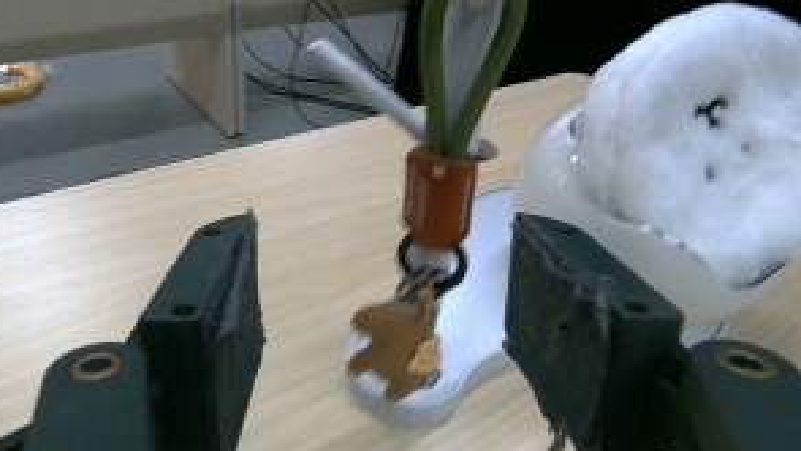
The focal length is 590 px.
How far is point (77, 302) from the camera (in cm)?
32.3
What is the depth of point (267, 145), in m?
0.488
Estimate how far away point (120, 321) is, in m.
0.314
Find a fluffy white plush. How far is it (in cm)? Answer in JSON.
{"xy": [718, 120], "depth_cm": 28.0}
